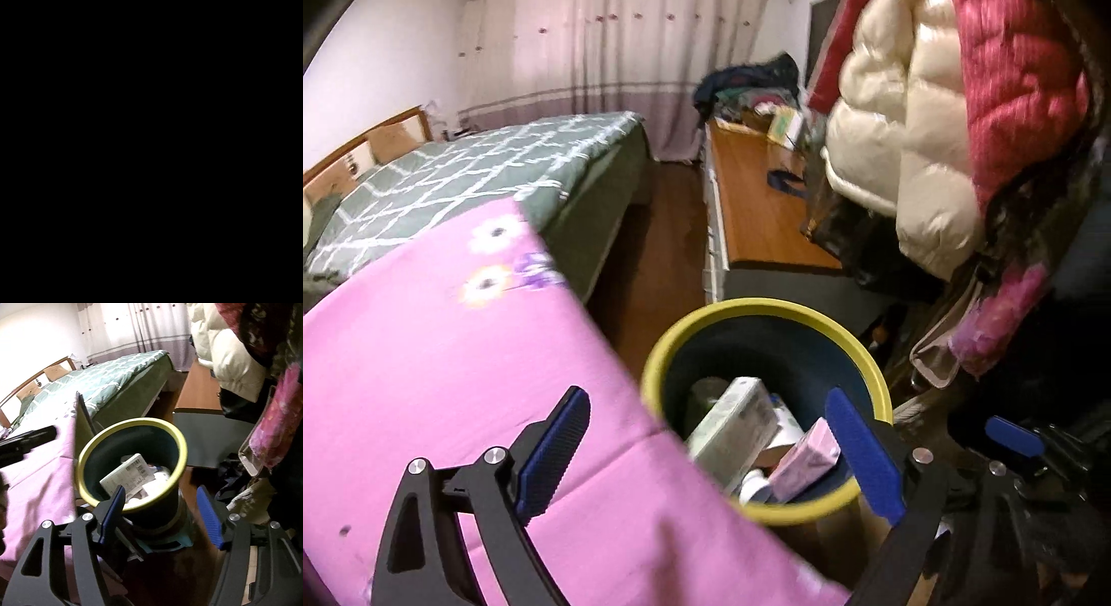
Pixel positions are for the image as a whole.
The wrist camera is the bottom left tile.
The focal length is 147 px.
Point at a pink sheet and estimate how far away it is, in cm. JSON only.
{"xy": [42, 487], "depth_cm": 19.2}
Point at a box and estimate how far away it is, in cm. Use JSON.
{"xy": [128, 474], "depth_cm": 33.7}
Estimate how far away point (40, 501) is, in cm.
17.1
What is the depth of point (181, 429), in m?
0.665
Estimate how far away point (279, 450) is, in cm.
14.8
